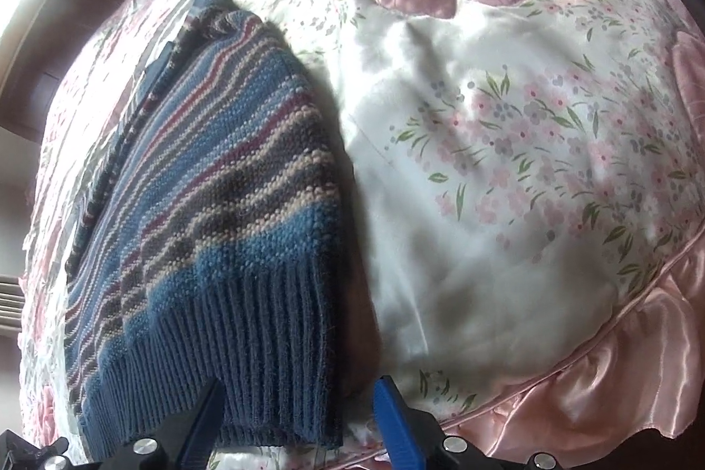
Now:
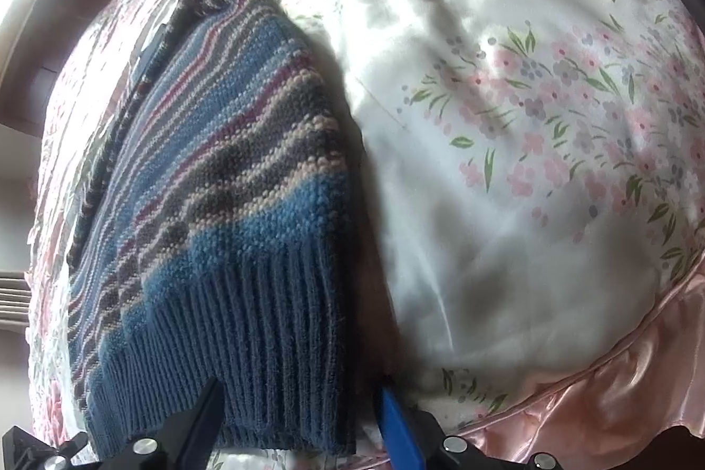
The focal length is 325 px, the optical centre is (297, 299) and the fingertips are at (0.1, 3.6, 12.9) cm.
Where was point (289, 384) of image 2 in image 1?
[284, 385]
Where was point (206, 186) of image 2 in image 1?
[213, 207]
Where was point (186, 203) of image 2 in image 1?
[193, 221]
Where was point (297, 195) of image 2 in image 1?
[295, 219]
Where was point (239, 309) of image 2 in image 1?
[240, 319]
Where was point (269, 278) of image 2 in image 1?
[269, 291]
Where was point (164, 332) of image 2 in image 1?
[167, 339]
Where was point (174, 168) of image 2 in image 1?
[181, 186]
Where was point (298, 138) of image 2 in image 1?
[298, 169]
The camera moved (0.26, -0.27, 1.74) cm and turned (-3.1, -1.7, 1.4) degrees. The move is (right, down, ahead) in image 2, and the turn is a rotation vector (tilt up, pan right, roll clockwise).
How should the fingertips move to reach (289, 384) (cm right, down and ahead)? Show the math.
Same point in image 1: (284, 385)
Lens distortion: small
With the camera's turn undone = (284, 385) rotated by (3.1, 1.7, -1.4) degrees = (296, 367)
Disparity in y = 367 - 384 = -17 px
Pixels from centre = 367 - 299 = 68 px
Depth = (focal length * move down - pixels from centre * move ahead) / disparity = (325 * (-0.27) - 68 * 1.74) / (-17) = (-87.75 - 118.32) / (-17) = -206.07 / (-17) = 12.1 cm
Right of the camera = (x - centre x) * depth / focal length = (289 - 297) * 12.1 / 325 = -0.3 cm
Down from the camera = (y - centre y) * depth / focal length = (384 - 299) * 12.1 / 325 = 3.2 cm
Offset = (right, down, depth) - fingertips = (-0.3, 3.2, 12.1) - (0.1, 3.6, 12.9) = (-0.4, -0.4, -0.8) cm
Between the fingers? yes
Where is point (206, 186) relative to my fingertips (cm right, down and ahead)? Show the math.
Same point in image 1: (213, 207)
Lens distortion: too large to triangulate
Depth by eye ≈ 14.9 cm
Right of the camera ≈ -4.4 cm
Down from the camera ≈ -5.6 cm
Offset = (right, down, depth) - fingertips = (-4.4, -5.6, 14.9) - (0.1, 3.6, 12.9) = (-4.5, -9.2, 2.0) cm
Between the fingers? no
